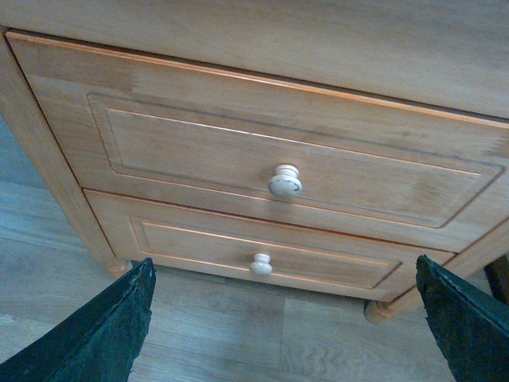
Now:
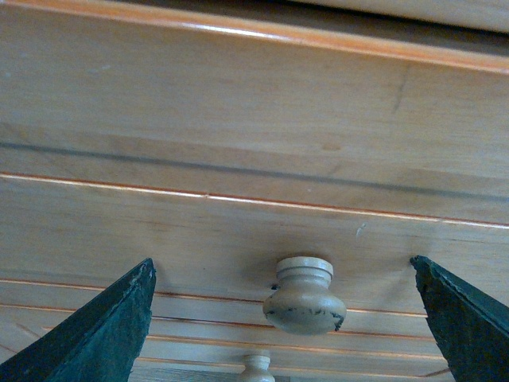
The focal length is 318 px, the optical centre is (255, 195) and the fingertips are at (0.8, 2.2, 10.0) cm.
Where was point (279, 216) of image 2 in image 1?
[276, 143]
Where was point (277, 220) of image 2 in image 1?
[275, 145]
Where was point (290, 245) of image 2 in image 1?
[280, 159]
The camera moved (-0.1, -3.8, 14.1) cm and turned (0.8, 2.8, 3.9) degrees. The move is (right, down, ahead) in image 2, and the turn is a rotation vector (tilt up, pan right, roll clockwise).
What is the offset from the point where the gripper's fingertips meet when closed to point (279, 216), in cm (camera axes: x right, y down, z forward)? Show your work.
Match in image 1: (276, 143)
Lens distortion: small
With the camera's turn undone = (276, 143) rotated by (-0.8, -2.8, -3.9) degrees = (257, 147)
Parallax in y = 147 - 216 = -69 px
Pixels from centre = 147 - 195 = -48 px
Depth = (focal length * move down - pixels from centre * move ahead) / parallax = (318 * (-3.8) - (-48) * 14.1) / (-69) = (-1208.4 - (-676.8)) / (-69) = -531.6 / (-69) = 7.7 cm
Right of the camera = (x - centre x) * depth / focal length = (279 - 255) * 7.7 / 318 = 0.6 cm
Down from the camera = (y - centre y) * depth / focal length = (216 - 195) * 7.7 / 318 = 0.5 cm
From the fingertips = (right, down, depth) - fingertips = (0.6, 0.5, 7.7) - (0.8, 2.2, 10.0) = (-0.2, -1.7, -2.3) cm
Would closing now pinch that exact spot? no
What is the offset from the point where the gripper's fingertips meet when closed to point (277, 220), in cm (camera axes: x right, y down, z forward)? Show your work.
Match in image 1: (275, 145)
Lens distortion: small
With the camera's turn undone = (275, 145) rotated by (-0.8, -2.8, -3.9) degrees = (256, 149)
Parallax in y = 149 - 220 = -71 px
Pixels from centre = 149 - 195 = -46 px
Depth = (focal length * move down - pixels from centre * move ahead) / parallax = (318 * (-3.8) - (-46) * 14.1) / (-71) = (-1208.4 - (-648.6)) / (-71) = -559.8 / (-71) = 7.9 cm
Right of the camera = (x - centre x) * depth / focal length = (277 - 255) * 7.9 / 318 = 0.5 cm
Down from the camera = (y - centre y) * depth / focal length = (220 - 195) * 7.9 / 318 = 0.6 cm
From the fingertips = (right, down, depth) - fingertips = (0.5, 0.6, 7.9) - (0.8, 2.2, 10.0) = (-0.3, -1.6, -2.1) cm
Would closing now pinch that exact spot? no
